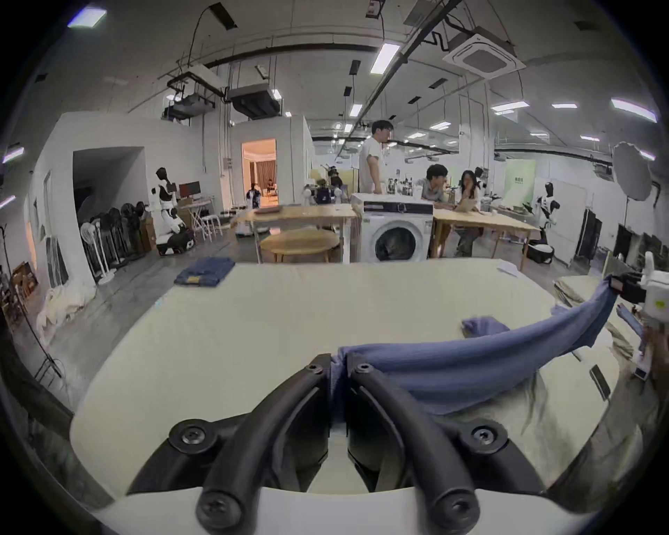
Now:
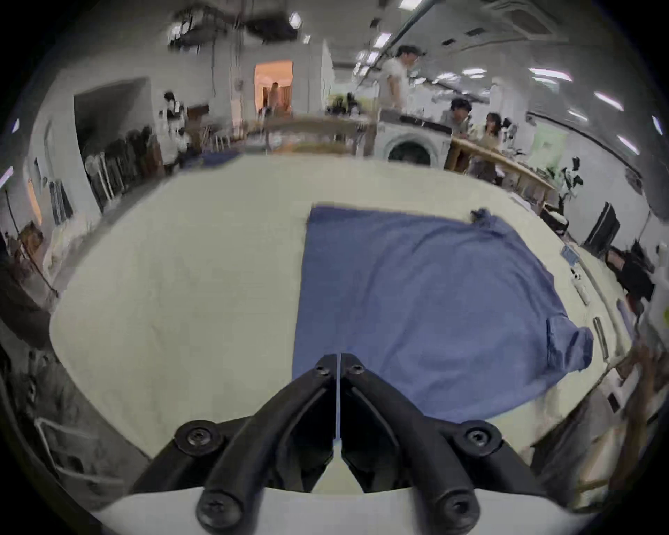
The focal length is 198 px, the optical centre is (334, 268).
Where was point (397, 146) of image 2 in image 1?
[382, 234]
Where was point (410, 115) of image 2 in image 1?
[391, 197]
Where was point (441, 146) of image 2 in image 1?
[425, 226]
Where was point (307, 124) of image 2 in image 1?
[294, 218]
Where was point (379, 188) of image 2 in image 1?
[373, 317]
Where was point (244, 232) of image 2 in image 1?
[256, 394]
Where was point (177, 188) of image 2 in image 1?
[175, 311]
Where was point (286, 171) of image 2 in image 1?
[281, 298]
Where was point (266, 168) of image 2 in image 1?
[260, 292]
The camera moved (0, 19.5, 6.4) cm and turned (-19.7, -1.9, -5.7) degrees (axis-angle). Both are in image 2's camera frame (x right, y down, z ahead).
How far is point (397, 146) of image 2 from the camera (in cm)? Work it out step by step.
Match in image 1: (382, 234)
Lens distortion: too large to triangulate
Depth by eye ~ 122.4 cm
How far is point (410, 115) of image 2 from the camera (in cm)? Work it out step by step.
Match in image 1: (391, 197)
Lens distortion: too large to triangulate
Depth by eye ~ 103.6 cm
